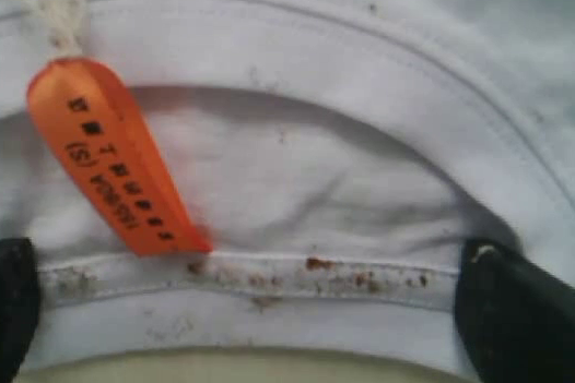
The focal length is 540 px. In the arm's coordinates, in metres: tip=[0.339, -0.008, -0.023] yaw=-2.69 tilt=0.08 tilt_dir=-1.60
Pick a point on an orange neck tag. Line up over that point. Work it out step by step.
Orange neck tag: at (112, 159)
Spot straight below the gripper: (253, 277)
Gap right in the picture ≈ -0.027 m
Gap up in the picture ≈ 0.031 m
Picture right, in the arm's axes = (cos(yaw), sin(yaw)) = (cos(-2.69), sin(-2.69)) = (-0.900, -0.436)
Picture up, in the arm's axes = (-sin(yaw), cos(yaw)) = (0.436, -0.900)
Move = gap right × picture right + gap up × picture up = -0.027 × (-0.900, -0.436) + 0.031 × (0.436, -0.900) = (0.038, -0.016) m
Goal = tip + move = (0.339, -0.008) + (0.038, -0.016) = (0.377, -0.024) m
Distance to move = √(0.038² + (-0.016)²) = 0.041 m
Already lined up (within 0.02 m)? 0.041 ≥ 0.02, so no
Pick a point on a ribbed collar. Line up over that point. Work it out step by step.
Ribbed collar: at (336, 39)
Spot straight below the gripper: (253, 277)
Gap right in the picture ≈ 0.015 m
Gap up in the picture ≈ 0.053 m
Picture right, in the arm's axes = (cos(yaw), sin(yaw)) = (cos(-2.69), sin(-2.69)) = (-0.900, -0.436)
Picture up, in the arm's axes = (-sin(yaw), cos(yaw)) = (0.436, -0.900)
Move = gap right × picture right + gap up × picture up = 0.015 × (-0.900, -0.436) + 0.053 × (0.436, -0.900) = (0.010, -0.054) m
Goal = tip + move = (0.339, -0.008) + (0.010, -0.054) = (0.349, -0.062) m
Distance to move = √(0.010² + (-0.054)²) = 0.055 m
Already lined up (within 0.02 m)? 0.055 ≥ 0.02, so no
